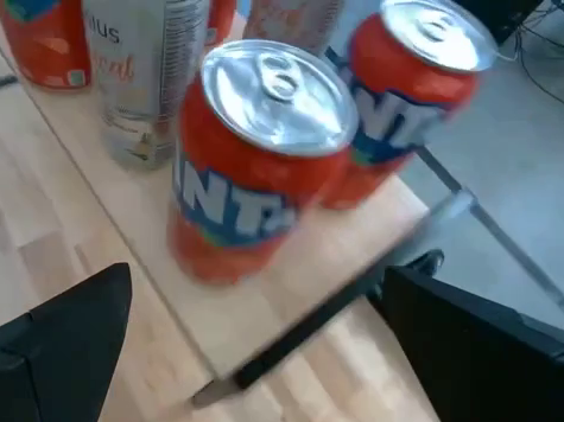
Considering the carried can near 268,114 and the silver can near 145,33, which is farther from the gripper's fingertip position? silver can
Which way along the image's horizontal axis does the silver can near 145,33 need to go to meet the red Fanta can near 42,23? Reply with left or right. left
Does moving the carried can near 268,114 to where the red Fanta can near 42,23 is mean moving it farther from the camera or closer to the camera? farther
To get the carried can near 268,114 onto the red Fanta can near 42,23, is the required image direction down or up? up
